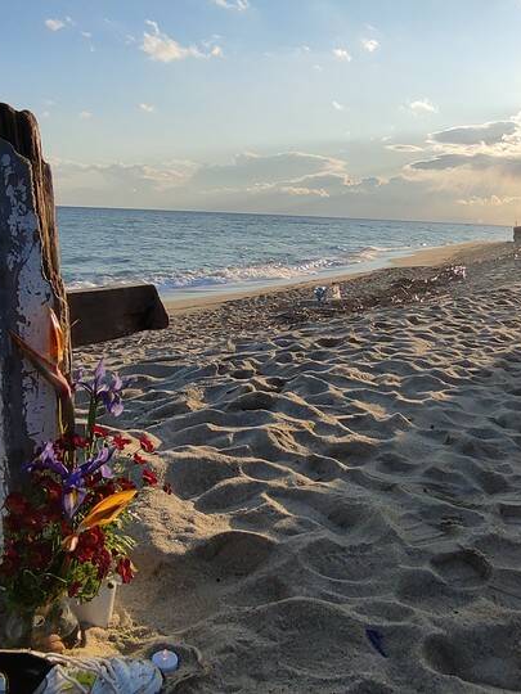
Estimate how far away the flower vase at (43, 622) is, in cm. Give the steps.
Endpoints: (4, 628), (82, 628)
Actual size ≈ 22.4 cm
Apparent size = 82 - 4 = 78 px
Focal length ≈ 660 px
Distance from the camera = focal length × actual size / apparent size = 660 × 22.4 / 78 = 189.5 cm
